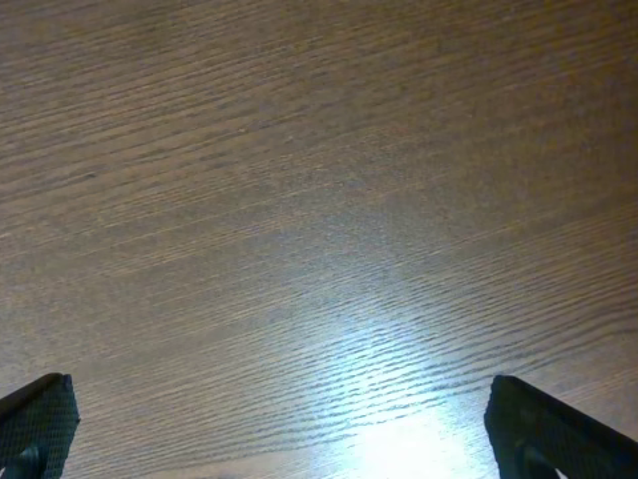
(1) So how far away from us is point (125, 174) in this picture? (in cm) Format: JSON
Solution: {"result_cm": 19.5}
(2) So how far away from us is point (166, 321) in this picture? (in cm) Format: JSON
Solution: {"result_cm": 21.5}
(3) So how far away from us is point (636, 113) in this picture? (in cm) Format: JSON
Solution: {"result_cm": 25.7}
(4) So how far away from us is point (533, 316) in this picture? (in cm) Format: JSON
Solution: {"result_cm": 27.2}
(5) So how far away from us is point (375, 339) in this picture? (in cm) Format: JSON
Solution: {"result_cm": 24.9}
